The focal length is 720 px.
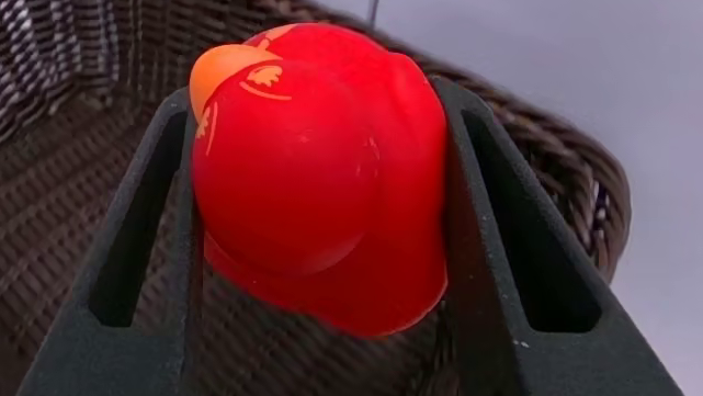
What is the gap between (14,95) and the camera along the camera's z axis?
37.7 cm

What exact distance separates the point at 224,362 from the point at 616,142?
180mm

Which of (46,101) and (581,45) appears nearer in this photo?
(581,45)

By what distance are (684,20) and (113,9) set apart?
28.2 centimetres

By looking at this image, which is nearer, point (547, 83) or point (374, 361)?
point (547, 83)

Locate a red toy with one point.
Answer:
(320, 177)

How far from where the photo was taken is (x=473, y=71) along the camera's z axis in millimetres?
281

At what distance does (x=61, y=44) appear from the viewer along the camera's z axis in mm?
387

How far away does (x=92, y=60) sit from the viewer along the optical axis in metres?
0.40

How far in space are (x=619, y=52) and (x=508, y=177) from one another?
149 mm

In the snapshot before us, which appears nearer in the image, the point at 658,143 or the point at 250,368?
the point at 658,143

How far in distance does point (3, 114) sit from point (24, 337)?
0.465 feet

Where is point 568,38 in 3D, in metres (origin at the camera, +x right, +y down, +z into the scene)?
(0.072, -0.054, 0.248)

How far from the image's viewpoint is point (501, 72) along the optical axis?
272 millimetres

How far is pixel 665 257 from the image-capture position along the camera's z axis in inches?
10.76

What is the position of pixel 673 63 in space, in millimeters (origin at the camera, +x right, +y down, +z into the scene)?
(98, -42, 232)

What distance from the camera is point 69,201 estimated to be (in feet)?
1.18

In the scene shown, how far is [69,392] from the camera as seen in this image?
77 millimetres
